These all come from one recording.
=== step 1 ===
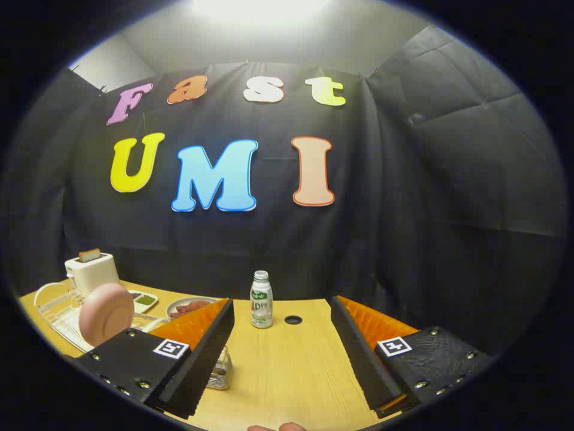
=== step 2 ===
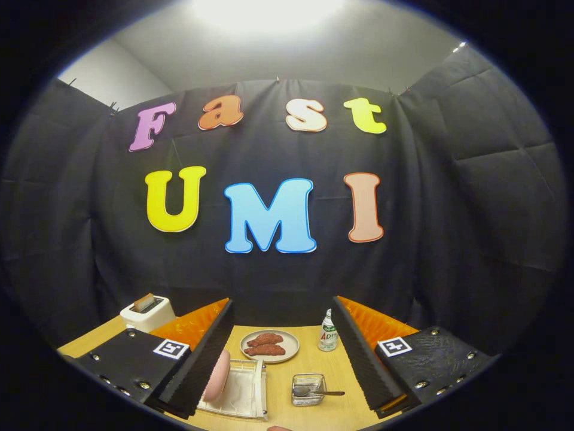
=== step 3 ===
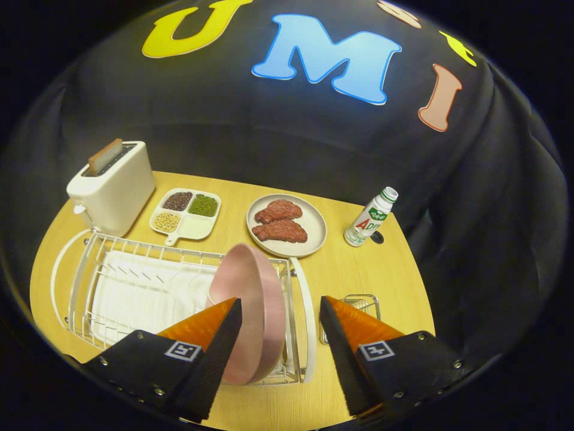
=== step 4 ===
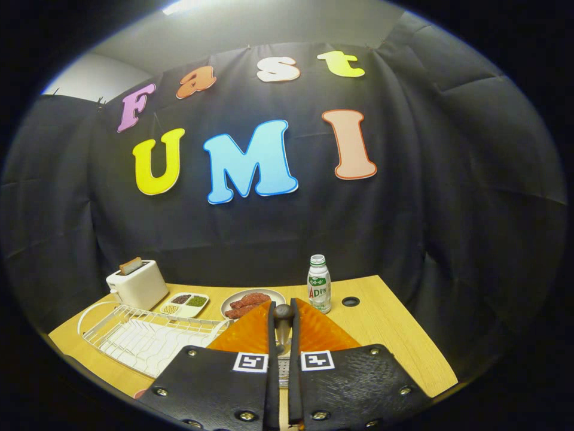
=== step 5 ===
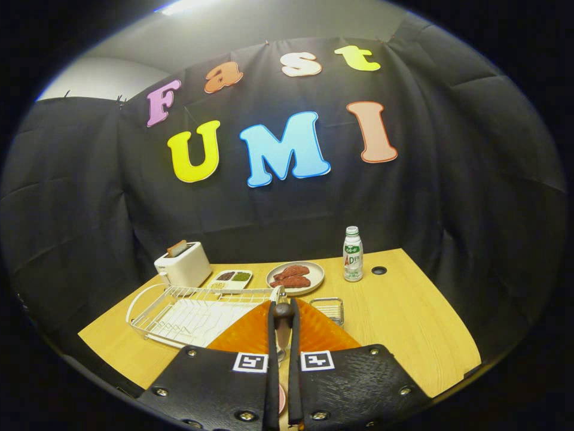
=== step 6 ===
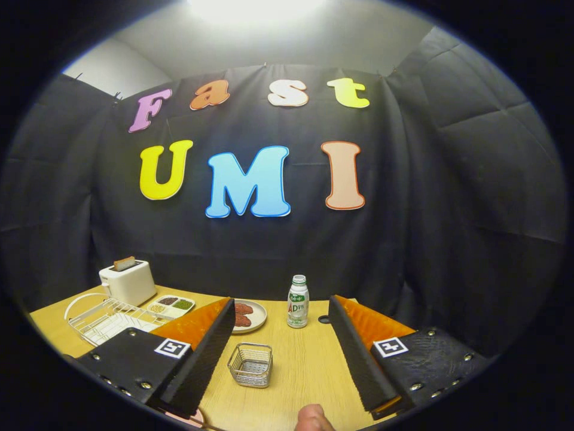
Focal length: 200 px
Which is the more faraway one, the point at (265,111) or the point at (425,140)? the point at (265,111)
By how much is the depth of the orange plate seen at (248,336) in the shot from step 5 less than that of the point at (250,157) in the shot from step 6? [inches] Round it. 25 in
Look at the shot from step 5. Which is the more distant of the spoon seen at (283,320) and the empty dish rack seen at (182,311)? the empty dish rack
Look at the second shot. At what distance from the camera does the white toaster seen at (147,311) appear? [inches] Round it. 17 in
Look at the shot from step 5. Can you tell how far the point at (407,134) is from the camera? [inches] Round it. 24 in
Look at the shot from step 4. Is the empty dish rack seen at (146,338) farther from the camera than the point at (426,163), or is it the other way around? the point at (426,163)
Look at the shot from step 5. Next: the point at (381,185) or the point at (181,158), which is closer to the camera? the point at (381,185)
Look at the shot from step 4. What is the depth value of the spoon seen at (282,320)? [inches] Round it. 4 in
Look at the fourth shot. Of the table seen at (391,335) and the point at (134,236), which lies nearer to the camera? the table seen at (391,335)
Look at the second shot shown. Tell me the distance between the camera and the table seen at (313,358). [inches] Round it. 17 in
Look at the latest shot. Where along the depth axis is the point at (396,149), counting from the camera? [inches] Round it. 26 in
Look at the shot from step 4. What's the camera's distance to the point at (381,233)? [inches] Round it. 25 in
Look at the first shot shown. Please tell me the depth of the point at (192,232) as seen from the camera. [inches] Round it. 25 in
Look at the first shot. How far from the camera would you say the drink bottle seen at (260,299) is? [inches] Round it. 17 in
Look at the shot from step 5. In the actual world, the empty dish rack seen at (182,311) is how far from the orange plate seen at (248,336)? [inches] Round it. 22 in
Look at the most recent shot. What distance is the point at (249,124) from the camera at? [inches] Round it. 28 in
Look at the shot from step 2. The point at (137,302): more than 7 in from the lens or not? yes
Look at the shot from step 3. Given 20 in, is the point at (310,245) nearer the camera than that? yes
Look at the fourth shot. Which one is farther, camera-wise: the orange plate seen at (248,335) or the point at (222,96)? the point at (222,96)
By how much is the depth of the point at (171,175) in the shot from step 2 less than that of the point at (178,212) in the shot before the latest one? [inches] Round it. 6 in
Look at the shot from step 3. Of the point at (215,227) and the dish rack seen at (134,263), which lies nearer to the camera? the dish rack seen at (134,263)
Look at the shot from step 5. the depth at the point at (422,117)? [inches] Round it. 22 in
